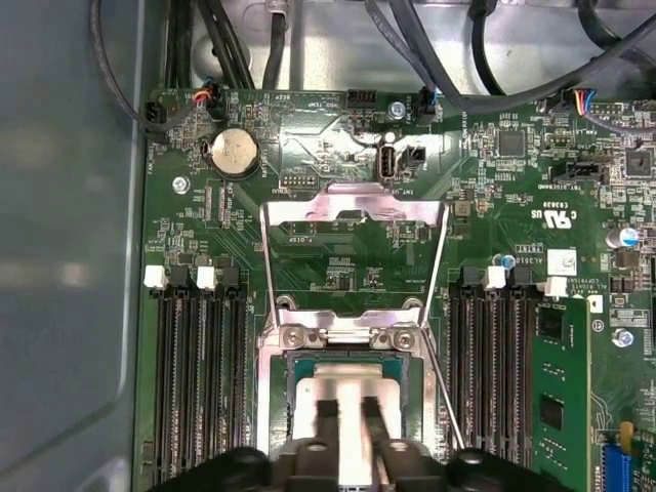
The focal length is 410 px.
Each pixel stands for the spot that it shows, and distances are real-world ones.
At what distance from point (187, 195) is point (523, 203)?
149 millimetres

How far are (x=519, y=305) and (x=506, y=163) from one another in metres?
0.063

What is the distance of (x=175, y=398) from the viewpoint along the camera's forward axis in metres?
0.171

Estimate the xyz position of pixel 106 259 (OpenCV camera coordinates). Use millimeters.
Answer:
(-83, 4, 152)

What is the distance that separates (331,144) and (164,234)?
8.3 centimetres

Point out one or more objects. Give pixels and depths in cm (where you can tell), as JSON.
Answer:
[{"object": "cpu cover", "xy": [308, 207]}, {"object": "thin locking lever", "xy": [449, 408], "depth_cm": 15.7}]

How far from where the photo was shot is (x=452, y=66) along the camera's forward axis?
0.198 metres

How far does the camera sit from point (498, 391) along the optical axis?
0.560 feet

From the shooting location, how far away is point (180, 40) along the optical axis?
0.197m

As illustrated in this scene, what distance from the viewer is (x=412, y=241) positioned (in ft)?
0.584

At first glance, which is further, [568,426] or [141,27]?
[141,27]

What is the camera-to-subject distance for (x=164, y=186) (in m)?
0.178

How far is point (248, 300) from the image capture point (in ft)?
0.574

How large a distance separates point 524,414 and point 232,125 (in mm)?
176

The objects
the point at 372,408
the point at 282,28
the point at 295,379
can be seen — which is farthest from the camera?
the point at 282,28

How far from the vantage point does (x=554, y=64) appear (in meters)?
0.196

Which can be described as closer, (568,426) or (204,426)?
(568,426)

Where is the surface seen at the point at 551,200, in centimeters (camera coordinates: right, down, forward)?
(10.1, -2.2, 18.0)
